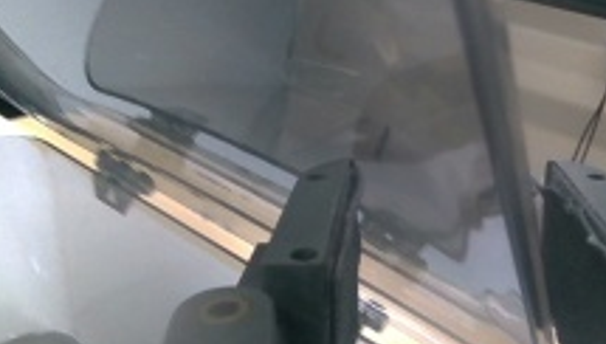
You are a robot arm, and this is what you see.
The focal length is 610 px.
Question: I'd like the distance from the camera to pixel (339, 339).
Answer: ~7.7 cm

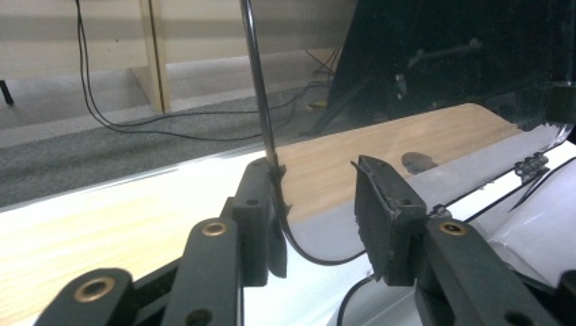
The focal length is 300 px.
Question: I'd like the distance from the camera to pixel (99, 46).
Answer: ~103.4 cm

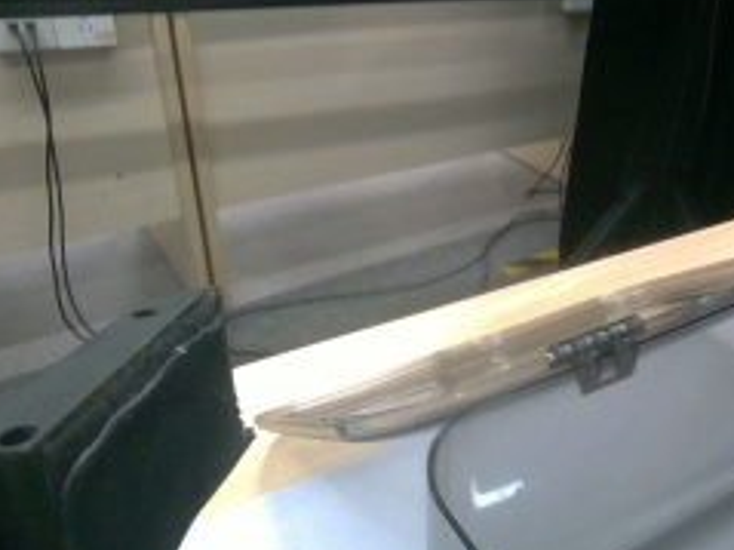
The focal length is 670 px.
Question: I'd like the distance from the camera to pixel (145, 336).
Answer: ~8.1 cm

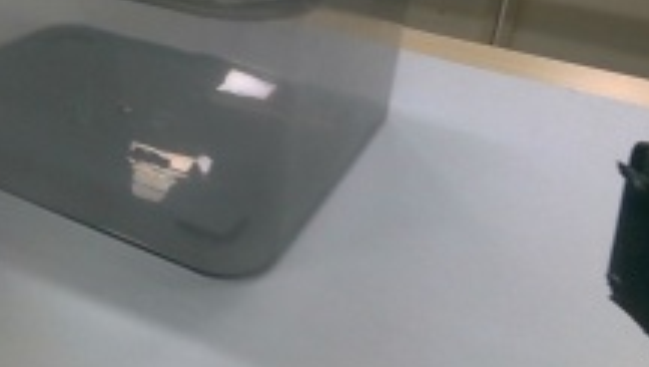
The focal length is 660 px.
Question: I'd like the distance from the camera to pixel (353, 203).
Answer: ~27.4 cm

